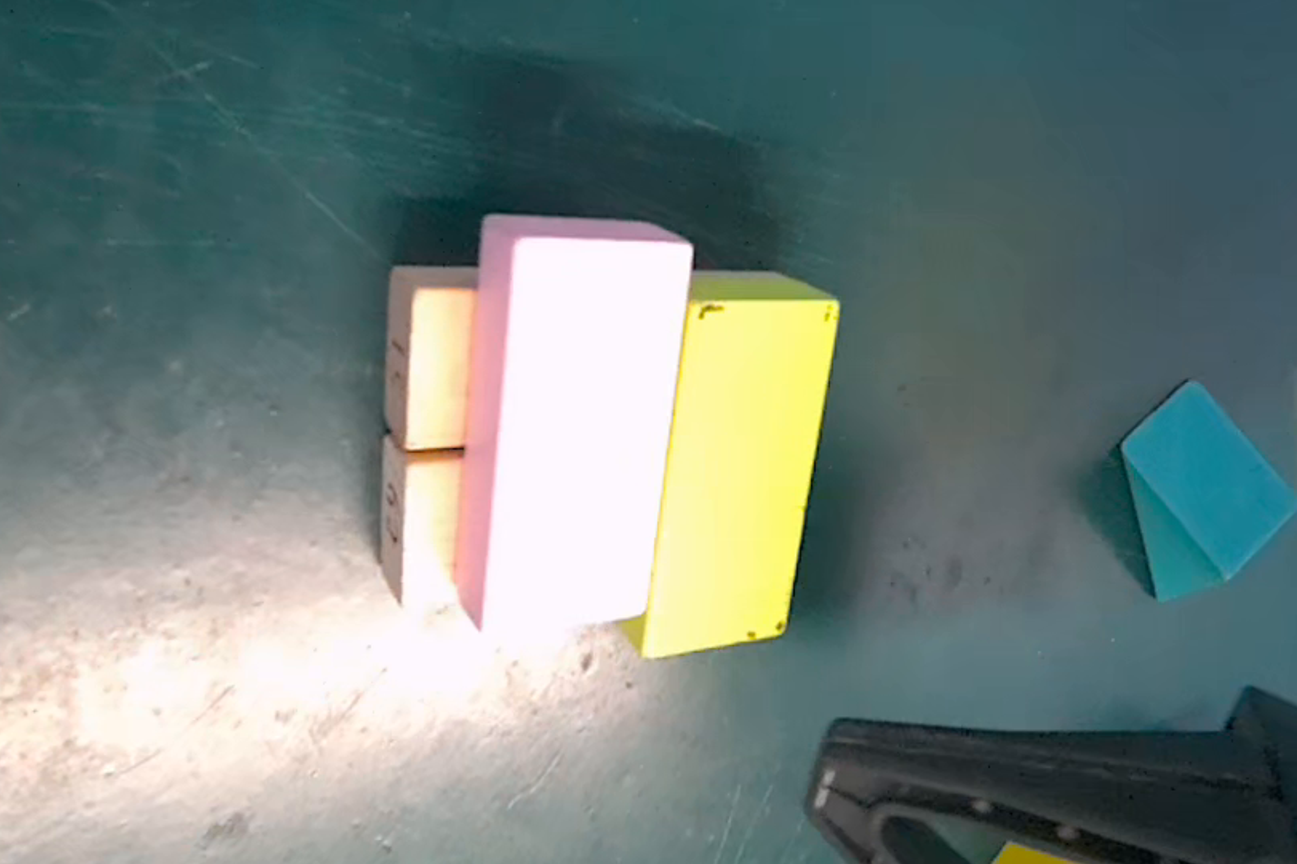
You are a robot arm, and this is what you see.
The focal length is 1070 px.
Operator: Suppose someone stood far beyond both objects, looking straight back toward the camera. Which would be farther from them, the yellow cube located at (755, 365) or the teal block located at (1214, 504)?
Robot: the yellow cube
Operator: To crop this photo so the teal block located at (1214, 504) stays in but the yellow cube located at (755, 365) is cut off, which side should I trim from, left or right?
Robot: left
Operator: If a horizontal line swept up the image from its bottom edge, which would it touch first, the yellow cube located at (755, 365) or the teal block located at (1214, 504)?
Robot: the teal block
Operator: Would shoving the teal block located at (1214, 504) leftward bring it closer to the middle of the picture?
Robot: yes
